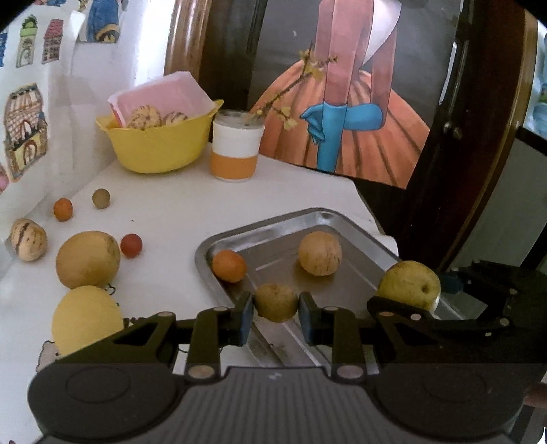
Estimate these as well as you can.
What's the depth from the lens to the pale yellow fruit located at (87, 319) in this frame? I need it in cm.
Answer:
12.6
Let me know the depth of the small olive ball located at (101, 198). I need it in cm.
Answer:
27.8
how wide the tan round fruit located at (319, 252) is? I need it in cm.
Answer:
4.5
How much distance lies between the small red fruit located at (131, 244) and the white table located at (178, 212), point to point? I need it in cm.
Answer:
9.6
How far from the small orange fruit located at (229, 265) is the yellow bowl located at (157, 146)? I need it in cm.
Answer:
22.6
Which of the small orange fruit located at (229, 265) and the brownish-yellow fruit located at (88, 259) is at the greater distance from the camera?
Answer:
small orange fruit
